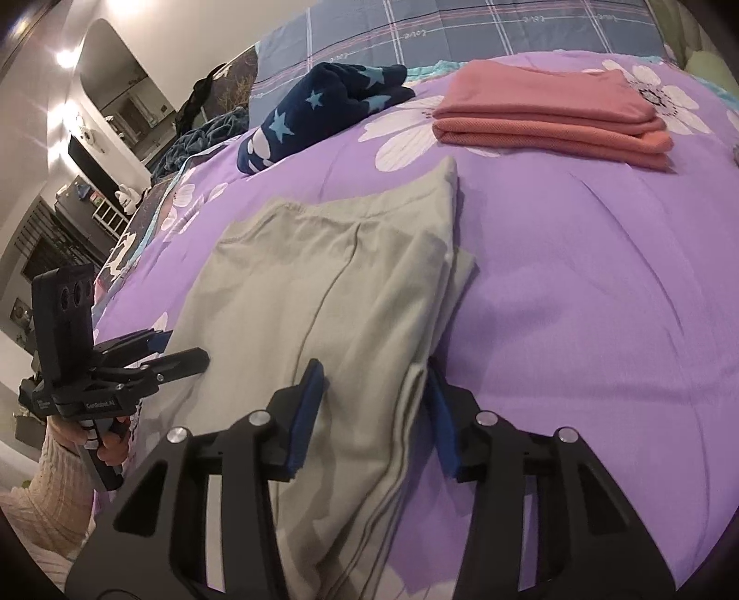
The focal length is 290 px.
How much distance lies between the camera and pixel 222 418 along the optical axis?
0.14 metres

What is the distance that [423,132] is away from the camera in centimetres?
22.3

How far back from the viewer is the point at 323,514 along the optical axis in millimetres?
86

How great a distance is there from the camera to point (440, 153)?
0.19 m

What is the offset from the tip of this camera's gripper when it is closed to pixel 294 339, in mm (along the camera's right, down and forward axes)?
(-41, -12, 15)

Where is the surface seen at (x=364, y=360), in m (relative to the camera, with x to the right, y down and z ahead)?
(-0.002, 0.027, 0.111)

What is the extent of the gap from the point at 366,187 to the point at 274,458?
7.77 inches

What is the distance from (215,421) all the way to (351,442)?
0.322 feet

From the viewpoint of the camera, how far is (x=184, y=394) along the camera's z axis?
16.7cm

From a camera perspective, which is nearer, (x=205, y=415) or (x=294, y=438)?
(x=294, y=438)

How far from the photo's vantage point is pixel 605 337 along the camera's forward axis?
8.0 centimetres

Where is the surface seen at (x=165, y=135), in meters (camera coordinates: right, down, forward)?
(-2.746, -2.101, 2.615)

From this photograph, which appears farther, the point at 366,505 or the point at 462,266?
the point at 462,266

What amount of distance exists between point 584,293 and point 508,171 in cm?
9.8

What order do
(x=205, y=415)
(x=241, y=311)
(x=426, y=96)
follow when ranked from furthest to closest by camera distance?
(x=426, y=96) → (x=241, y=311) → (x=205, y=415)

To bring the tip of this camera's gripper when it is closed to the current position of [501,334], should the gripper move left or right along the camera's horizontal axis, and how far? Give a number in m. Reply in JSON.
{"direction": "right", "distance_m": 0.051}

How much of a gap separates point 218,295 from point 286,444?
17.5cm

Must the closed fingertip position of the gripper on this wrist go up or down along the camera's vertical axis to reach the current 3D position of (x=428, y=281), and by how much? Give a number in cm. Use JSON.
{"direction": "up", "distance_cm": 4.1}

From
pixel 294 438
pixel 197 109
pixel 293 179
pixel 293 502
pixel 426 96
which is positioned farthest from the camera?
pixel 197 109

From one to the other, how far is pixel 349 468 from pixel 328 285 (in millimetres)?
95

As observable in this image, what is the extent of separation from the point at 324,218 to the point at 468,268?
0.375 ft

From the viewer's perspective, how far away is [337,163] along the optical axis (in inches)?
10.30

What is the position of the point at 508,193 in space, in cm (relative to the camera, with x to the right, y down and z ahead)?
(8.1, -5.8, 14.4)

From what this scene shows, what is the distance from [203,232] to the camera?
33.6cm

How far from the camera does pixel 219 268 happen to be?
0.23 meters

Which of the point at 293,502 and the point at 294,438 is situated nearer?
the point at 294,438

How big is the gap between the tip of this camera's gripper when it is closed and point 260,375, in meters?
0.07
